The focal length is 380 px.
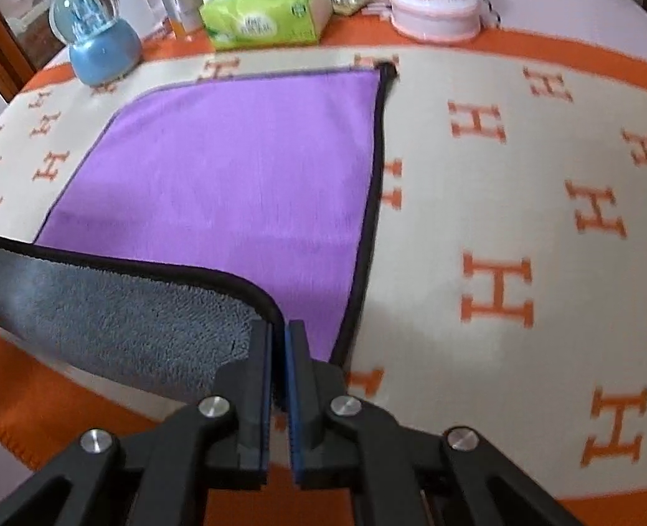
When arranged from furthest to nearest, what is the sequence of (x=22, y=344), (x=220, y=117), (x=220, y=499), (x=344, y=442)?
(x=220, y=117), (x=22, y=344), (x=220, y=499), (x=344, y=442)

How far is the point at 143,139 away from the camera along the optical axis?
1.050 feet

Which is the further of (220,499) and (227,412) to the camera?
(220,499)

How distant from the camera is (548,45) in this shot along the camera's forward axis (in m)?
0.33

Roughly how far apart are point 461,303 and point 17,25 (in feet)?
5.09

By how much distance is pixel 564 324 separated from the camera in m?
0.19

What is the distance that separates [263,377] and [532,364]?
16.7cm

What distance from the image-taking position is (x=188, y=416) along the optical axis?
0.239 ft

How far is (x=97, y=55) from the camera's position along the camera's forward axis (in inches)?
14.50

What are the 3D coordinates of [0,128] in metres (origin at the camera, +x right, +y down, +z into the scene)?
(-0.535, -0.217, 0.434)

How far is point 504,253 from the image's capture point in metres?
0.22

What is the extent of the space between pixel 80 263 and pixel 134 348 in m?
0.06

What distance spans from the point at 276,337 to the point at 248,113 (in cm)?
25.3

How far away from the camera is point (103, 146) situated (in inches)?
12.95

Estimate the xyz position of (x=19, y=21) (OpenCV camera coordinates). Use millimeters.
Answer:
(-1070, -857, 825)

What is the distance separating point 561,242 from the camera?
0.22m

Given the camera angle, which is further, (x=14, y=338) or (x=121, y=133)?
(x=121, y=133)

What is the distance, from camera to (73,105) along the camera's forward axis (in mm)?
403

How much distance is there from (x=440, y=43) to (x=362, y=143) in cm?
18.7

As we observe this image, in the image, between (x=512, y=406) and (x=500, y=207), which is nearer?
(x=512, y=406)

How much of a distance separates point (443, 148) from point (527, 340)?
154 millimetres

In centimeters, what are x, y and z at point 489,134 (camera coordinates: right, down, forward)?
(13.6, -9.9, 27.4)

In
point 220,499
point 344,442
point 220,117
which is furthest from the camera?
point 220,117
